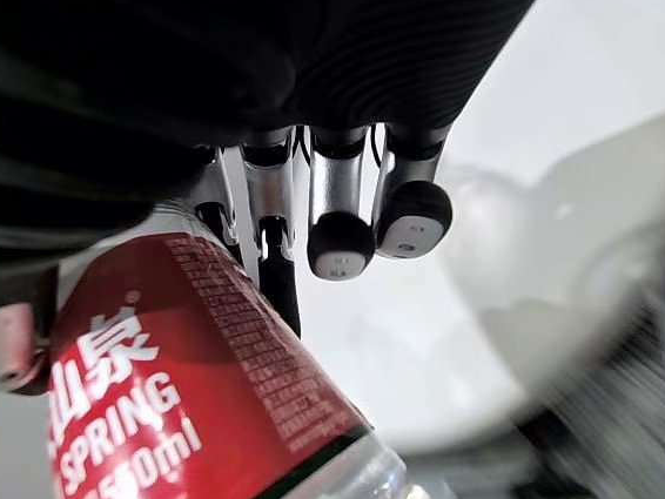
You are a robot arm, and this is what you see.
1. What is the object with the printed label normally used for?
It is a bottle used for holding drinking water.
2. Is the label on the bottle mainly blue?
No, it's red.
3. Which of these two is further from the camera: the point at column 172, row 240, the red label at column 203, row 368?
The point at column 172, row 240.
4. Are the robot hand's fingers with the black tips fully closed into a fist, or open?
Open, not in a fist.
